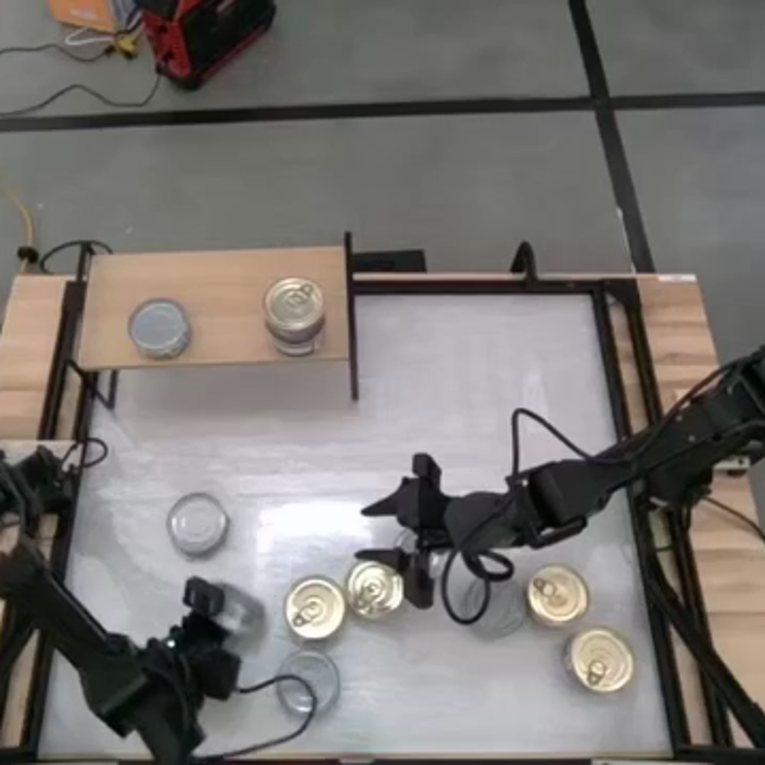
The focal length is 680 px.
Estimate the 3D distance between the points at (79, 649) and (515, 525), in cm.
46.6
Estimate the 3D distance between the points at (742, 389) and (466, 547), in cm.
34.1
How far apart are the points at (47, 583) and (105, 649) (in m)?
0.103
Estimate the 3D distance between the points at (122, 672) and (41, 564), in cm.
15.7
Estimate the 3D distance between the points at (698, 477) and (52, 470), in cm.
86.0
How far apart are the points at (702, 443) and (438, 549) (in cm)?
30.7
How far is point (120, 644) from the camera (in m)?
0.725
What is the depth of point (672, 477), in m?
0.886
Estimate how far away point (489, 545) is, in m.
0.684
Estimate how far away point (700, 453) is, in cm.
83.3
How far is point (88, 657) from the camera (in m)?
0.697
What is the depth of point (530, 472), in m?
0.753
